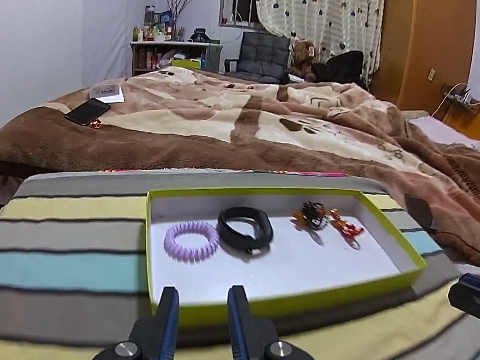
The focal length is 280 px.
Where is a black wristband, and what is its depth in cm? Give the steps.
Location: (229, 236)
Endpoints: (217, 229), (272, 229)
Size in the image = 272 - 217 = 55 px
Physical size ≈ 5.5 cm
Depth = focal length * physical size / size in the image = 280 * 5.5 / 55 = 28.0 cm
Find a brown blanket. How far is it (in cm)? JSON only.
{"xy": [178, 118], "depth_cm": 79.6}
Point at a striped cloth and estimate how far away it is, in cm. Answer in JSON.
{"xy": [53, 286], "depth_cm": 21.9}
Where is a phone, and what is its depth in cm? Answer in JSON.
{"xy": [91, 109], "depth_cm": 77.3}
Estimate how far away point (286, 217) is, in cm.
32.9
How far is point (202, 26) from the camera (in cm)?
225.6
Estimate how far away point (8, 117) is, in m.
1.224
